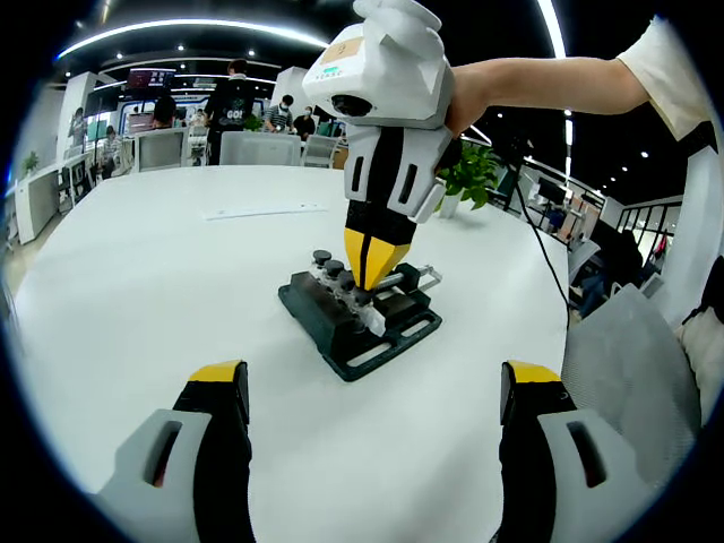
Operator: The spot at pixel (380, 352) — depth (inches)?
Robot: Approx. 8.9 in
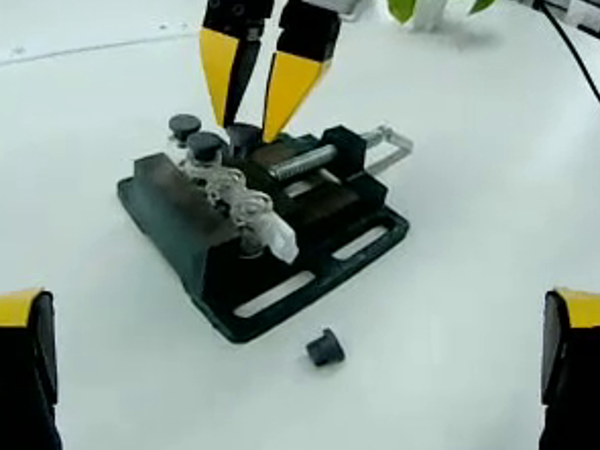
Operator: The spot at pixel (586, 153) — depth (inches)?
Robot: Approx. 18.5 in
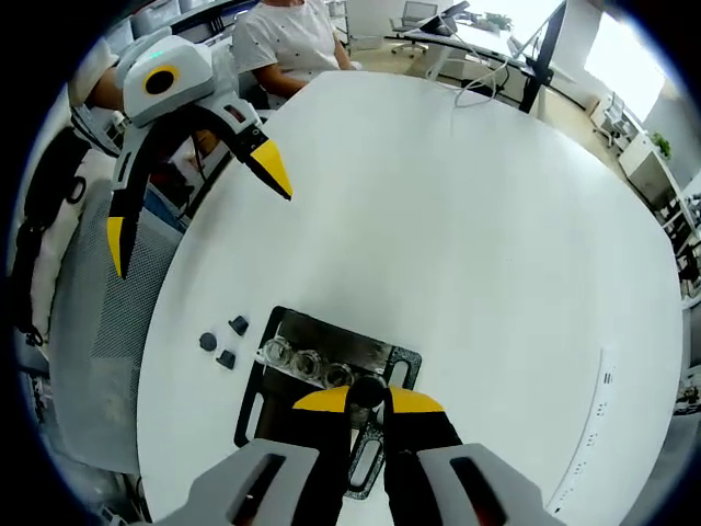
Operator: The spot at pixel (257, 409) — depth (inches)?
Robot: Approx. 6.9 in
